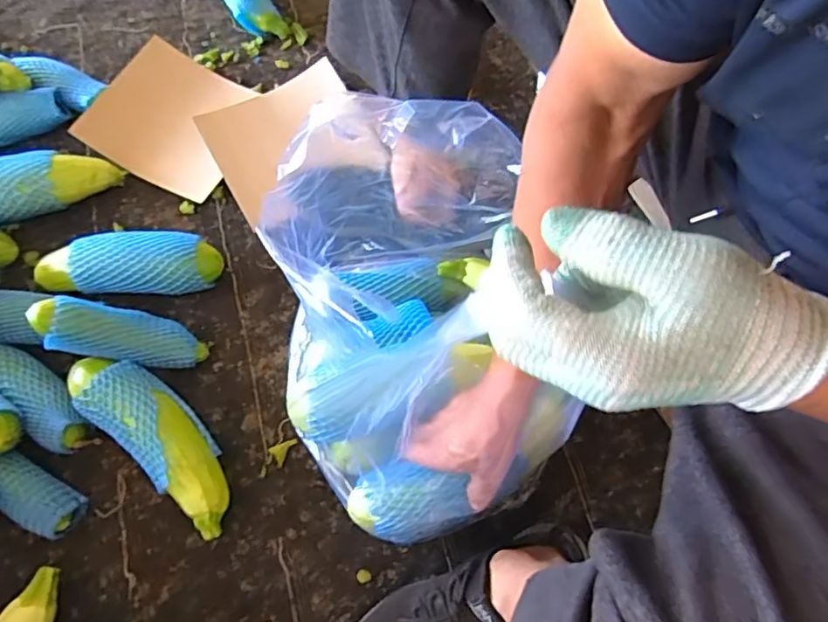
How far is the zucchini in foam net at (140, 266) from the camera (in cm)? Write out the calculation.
Edges: (36, 263), (224, 263)
Real size ≈ 25.9 cm
Size in pixels = 224 − 36 = 188 px
Focal length ≈ 580 px
Depth = focal length × real size ÷ size in pixels = 580 × 25.9 ÷ 188 = 79.9 cm
